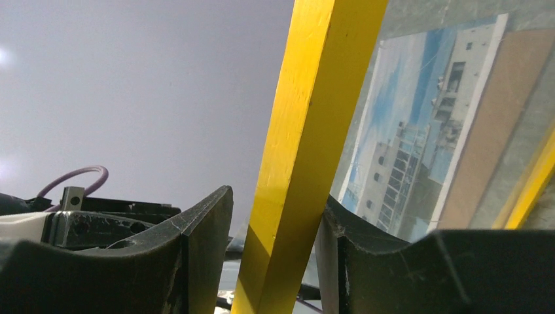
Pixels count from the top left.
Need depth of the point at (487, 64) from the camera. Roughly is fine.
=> 0.37 meters
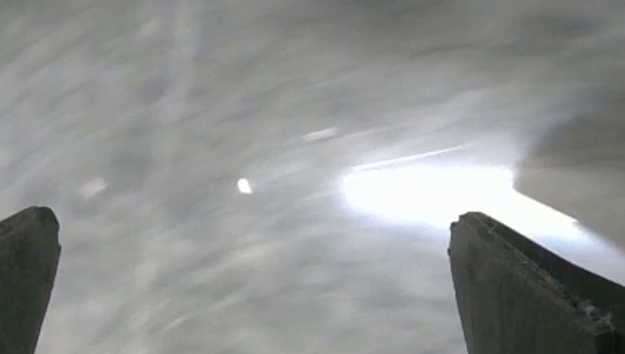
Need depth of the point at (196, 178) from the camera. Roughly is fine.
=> 0.22 meters
